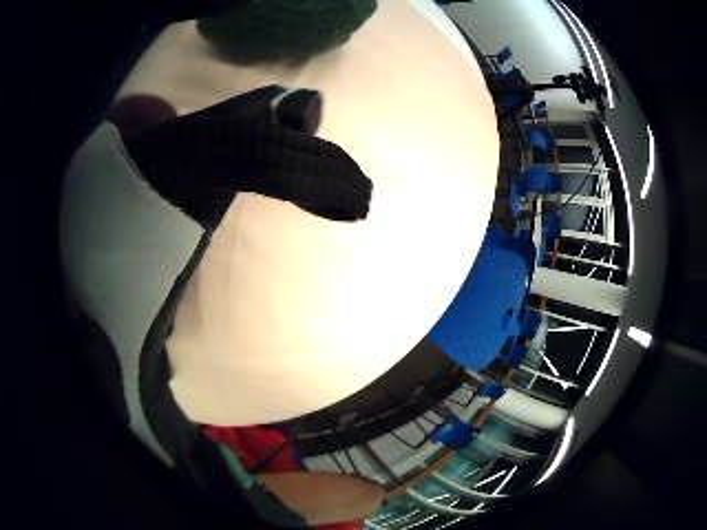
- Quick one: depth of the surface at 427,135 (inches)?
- about 6.5 in
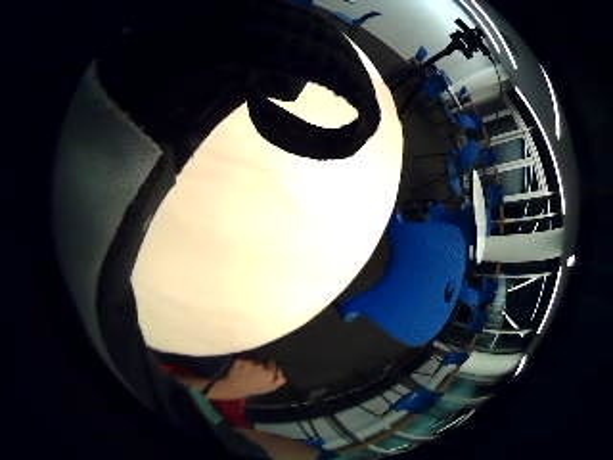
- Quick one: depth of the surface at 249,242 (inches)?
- about 7.2 in
